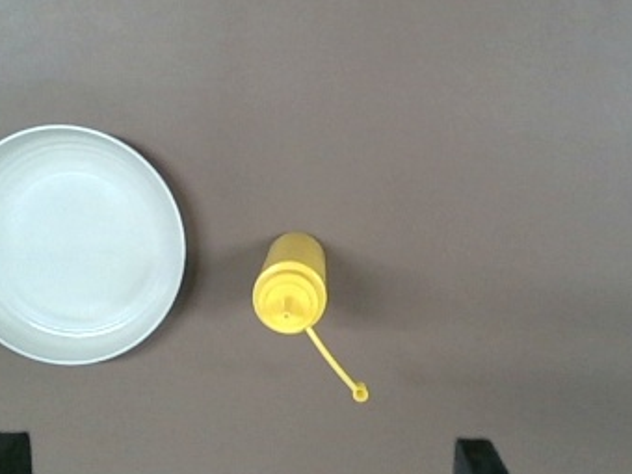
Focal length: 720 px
Input: Robot, how far forward along the tool axis is the yellow squeeze bottle at (289,296) from your fingertips? No need to be exact. Spell it out.
Output: Two hundred eighty millimetres
Input: teleop check: sideways distance from claw to the yellow squeeze bottle at (289,296)? No need to be exact. Spell it out.
Output: Right by nine millimetres
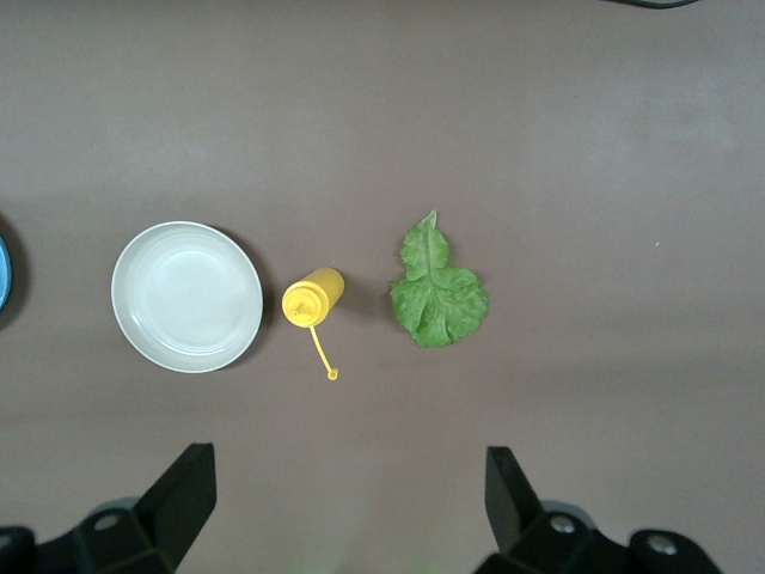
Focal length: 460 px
Input: Robot, how far forward along the tool axis is the leaf at (439,301) from your fingertips? No need to be exact. Spell it out.
Output: Four hundred twenty millimetres
Input: teleop check: sideways distance from claw to the leaf at (439,301)? No need to be exact. Spell it out.
Output: Right by eighty-two millimetres
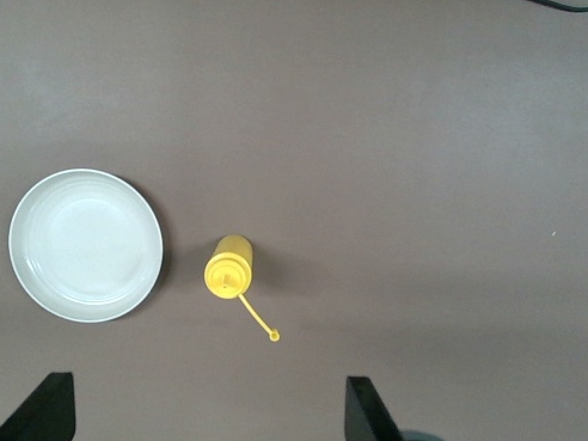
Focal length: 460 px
Input: Robot, how far forward along the tool axis is the yellow squeeze bottle at (230,267) from your fingertips? No need to be exact. Spell it out.
Output: Two hundred eighty-five millimetres
